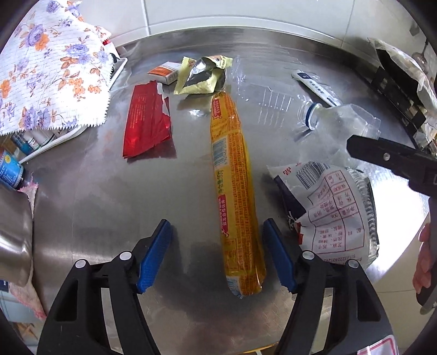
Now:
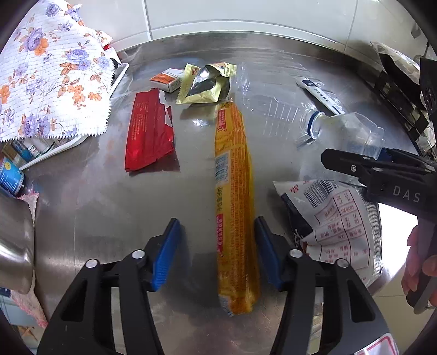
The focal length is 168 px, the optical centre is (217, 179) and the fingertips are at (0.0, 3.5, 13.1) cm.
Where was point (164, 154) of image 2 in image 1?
[161, 140]
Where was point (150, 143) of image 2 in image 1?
[148, 131]
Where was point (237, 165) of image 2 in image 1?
[235, 148]
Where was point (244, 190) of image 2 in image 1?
[244, 171]
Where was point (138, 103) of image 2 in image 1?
[137, 95]
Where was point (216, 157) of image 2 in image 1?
[213, 143]
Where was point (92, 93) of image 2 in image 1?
[92, 86]
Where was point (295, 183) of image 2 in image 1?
[287, 165]
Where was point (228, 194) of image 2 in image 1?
[229, 175]
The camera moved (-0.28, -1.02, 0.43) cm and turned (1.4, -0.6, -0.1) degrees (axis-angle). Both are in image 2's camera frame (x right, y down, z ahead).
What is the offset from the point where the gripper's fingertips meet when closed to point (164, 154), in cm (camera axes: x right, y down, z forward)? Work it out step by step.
Same point in image 1: (161, 140)
Lens distortion: too large to triangulate
Depth by eye ≈ 14.3 cm
Right of the camera ≈ -4.7 cm
Down from the camera ≈ -2.2 cm
Offset = (right, down, depth) - fingertips = (-4.7, -2.2, 14.3) - (0.0, 3.5, 13.1) = (-4.7, -5.7, 1.2) cm
Between the fingers? no
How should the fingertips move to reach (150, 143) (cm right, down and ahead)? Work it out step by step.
Same point in image 1: (148, 131)
Lens distortion: small
Corrected for the turn = (148, 131) rotated by (-1.4, 0.6, 0.1) degrees = (151, 135)
Shift in y = 135 - 143 = -8 px, too small to triangulate
Depth by eye ≈ 15.5 cm
Right of the camera ≈ -6.6 cm
Down from the camera ≈ -3.5 cm
Offset = (right, down, depth) - fingertips = (-6.6, -3.5, 15.5) - (0.0, 3.5, 13.1) = (-6.6, -7.0, 2.4) cm
Between the fingers? no
